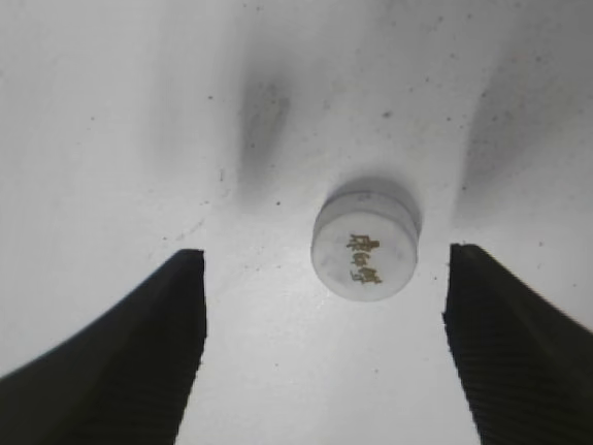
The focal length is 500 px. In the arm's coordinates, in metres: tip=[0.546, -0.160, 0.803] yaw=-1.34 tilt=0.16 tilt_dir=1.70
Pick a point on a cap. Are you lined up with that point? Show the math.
Cap: at (366, 245)
Going straight down, the gripper lands at: (335, 250)
Gap right in the picture ~ 0.009 m
Gap up in the picture ~ 0.002 m
Picture right, in the arm's axes = (cos(yaw), sin(yaw)) = (cos(-1.34), sin(-1.34)) = (0.229, -0.973)
Picture up, in the arm's axes = (-sin(yaw), cos(yaw)) = (0.973, 0.229)
Move = gap right * picture right + gap up * picture up = 0.009 * (0.229, -0.973) + 0.002 * (0.973, 0.229) = (0.004, -0.008) m
New position = tip + move = (0.546, -0.160) + (0.004, -0.008) = (0.550, -0.168) m
Distance to move = sqrt(0.004**2 + (-0.008)**2) = 0.009 m
Lined up (within 0.02 m)? 0.009 < 0.02, so yes
